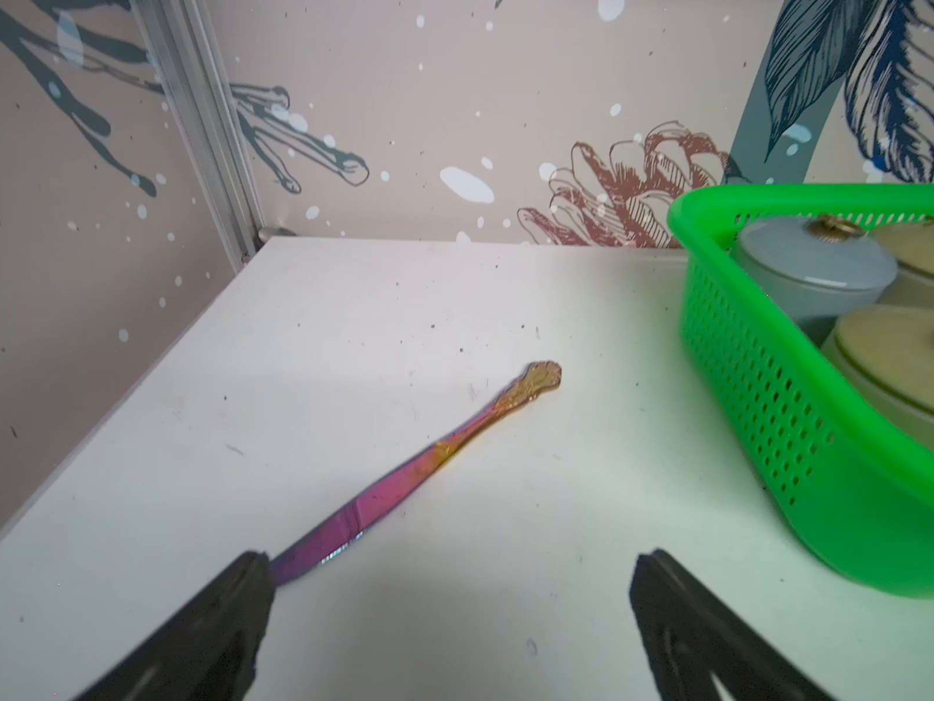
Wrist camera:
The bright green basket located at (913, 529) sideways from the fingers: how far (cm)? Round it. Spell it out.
right by seventeen centimetres
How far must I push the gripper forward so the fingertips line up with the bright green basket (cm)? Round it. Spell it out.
four centimetres
